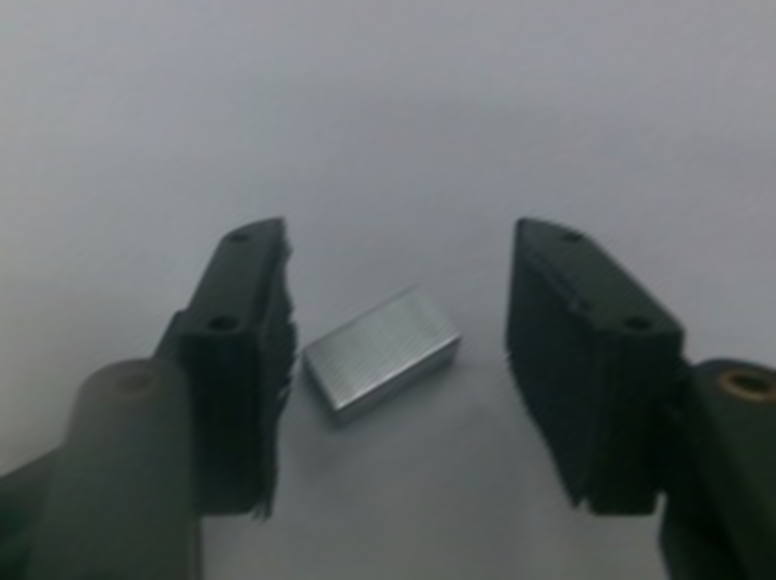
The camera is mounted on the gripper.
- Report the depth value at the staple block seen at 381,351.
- 4.3 inches
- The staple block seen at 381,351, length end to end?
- 1.0 inches
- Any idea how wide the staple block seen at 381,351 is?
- 0.5 inches
